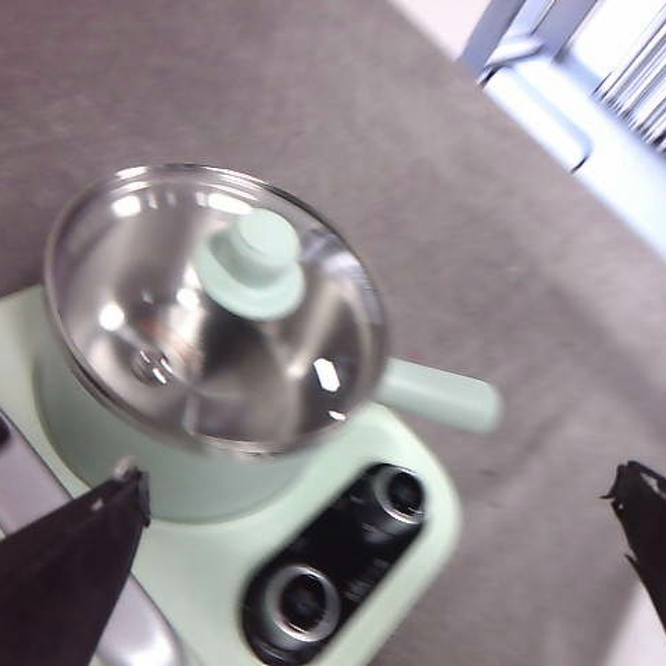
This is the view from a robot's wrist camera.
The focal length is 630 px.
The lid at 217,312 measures 15.6 cm across.
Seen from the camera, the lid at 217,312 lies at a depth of 27.2 cm.
